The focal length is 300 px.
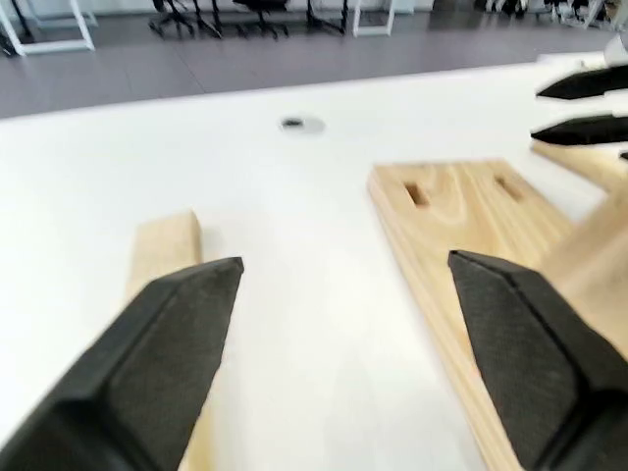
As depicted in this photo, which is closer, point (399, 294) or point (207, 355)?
point (207, 355)

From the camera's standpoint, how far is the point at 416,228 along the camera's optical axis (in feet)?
0.782

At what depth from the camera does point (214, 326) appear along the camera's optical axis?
3.18 inches

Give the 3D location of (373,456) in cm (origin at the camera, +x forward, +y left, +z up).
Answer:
(15.0, -2.4, -10.4)

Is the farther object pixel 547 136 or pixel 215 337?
pixel 547 136

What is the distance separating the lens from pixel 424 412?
0.543 ft

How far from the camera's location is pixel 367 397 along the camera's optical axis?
6.67 inches

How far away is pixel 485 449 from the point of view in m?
0.149

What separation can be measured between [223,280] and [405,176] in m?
0.237

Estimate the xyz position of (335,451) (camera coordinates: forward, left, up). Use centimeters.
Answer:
(15.1, -0.5, -10.2)

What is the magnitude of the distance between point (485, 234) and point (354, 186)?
0.136 m

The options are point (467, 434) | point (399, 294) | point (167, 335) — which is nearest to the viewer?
point (167, 335)

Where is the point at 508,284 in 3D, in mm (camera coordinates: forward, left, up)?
(67, -41, -8)

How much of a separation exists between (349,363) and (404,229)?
11.3cm

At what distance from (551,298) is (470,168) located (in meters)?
0.273

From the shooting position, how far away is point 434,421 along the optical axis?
0.534 feet

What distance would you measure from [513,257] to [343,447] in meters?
0.179

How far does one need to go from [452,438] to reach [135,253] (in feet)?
0.752

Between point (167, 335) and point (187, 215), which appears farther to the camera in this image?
point (187, 215)

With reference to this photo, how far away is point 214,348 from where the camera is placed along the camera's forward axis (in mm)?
80

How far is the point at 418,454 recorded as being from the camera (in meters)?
0.151

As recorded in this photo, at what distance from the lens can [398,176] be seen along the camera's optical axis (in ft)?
0.927

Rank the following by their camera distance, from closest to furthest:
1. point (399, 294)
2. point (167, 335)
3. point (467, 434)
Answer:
point (167, 335), point (467, 434), point (399, 294)
